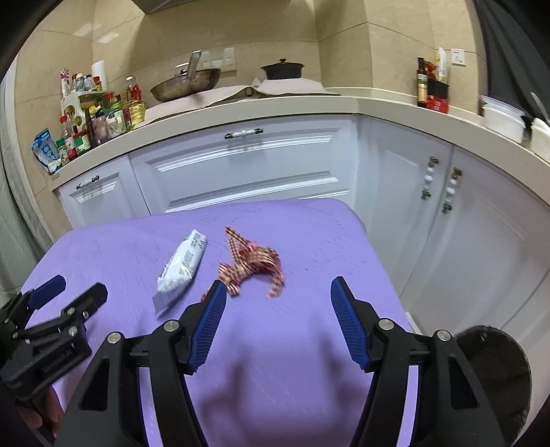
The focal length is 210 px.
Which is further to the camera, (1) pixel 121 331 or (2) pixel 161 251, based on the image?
(2) pixel 161 251

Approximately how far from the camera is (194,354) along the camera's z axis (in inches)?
2.52

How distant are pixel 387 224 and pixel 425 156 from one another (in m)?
0.300

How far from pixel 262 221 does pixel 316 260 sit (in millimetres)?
113

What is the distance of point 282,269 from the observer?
238mm

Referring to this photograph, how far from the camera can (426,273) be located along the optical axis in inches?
19.94

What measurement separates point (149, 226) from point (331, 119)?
25.03 inches

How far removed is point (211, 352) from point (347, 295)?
13.9cm

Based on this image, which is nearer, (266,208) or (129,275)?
(129,275)

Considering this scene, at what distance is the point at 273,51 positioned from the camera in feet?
2.811

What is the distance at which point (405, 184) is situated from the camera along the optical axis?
0.534 m

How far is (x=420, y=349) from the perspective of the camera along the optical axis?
6.3cm

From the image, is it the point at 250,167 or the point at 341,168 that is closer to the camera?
the point at 250,167

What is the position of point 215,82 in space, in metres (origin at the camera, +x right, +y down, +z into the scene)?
(-0.264, -0.621, 0.689)

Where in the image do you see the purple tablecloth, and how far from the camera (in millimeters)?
(309, 247), 264 millimeters

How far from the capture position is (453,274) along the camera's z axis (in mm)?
400

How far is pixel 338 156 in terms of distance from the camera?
72.8 cm

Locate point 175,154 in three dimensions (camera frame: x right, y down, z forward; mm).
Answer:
(-328, -246, 585)

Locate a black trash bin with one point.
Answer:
(494, 374)
